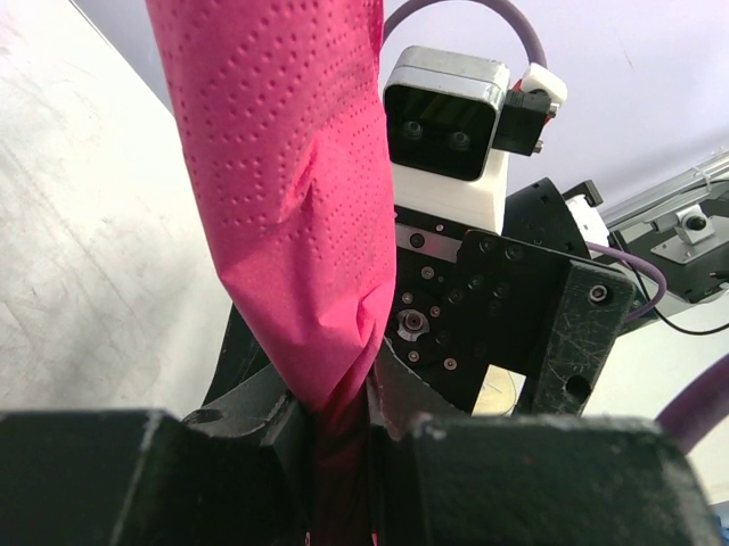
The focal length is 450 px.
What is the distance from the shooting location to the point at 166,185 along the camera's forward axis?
485 mm

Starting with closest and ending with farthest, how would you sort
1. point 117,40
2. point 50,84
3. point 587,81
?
point 50,84, point 117,40, point 587,81

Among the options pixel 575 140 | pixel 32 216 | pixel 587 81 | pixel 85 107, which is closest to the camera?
pixel 32 216

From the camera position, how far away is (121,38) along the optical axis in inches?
22.09

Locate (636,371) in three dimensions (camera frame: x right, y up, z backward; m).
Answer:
(1.479, -0.504, -2.394)

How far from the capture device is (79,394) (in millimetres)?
294

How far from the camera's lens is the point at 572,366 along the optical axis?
0.147 m

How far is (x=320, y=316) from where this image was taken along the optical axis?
0.077m

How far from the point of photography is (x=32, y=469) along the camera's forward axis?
31mm

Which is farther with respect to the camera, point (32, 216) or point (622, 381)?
point (622, 381)

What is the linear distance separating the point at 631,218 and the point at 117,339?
2.472ft

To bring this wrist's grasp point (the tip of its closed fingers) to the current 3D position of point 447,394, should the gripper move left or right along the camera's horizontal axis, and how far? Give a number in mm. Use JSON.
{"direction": "right", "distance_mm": 41}

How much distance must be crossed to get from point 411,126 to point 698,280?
0.660m

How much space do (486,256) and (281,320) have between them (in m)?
0.114

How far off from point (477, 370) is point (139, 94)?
0.523 metres

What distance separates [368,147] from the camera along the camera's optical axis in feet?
0.247

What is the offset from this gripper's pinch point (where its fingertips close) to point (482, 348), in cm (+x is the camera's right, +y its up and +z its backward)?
(5.3, -1.1, -2.9)

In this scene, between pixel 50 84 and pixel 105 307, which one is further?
pixel 50 84

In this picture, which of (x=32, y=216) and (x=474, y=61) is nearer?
(x=474, y=61)

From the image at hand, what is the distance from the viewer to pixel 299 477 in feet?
0.274

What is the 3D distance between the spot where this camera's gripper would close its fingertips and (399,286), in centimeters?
4.6

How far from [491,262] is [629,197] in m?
0.699

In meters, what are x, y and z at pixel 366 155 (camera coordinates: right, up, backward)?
(0.001, 0.021, -0.075)

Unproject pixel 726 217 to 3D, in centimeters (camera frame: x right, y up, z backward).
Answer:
(57.5, 9.5, -69.9)

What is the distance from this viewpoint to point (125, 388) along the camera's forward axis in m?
0.327

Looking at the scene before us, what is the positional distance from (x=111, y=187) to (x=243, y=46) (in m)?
0.419

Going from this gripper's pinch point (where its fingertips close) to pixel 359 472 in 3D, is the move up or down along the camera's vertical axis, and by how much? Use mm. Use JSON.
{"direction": "down", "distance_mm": 25}
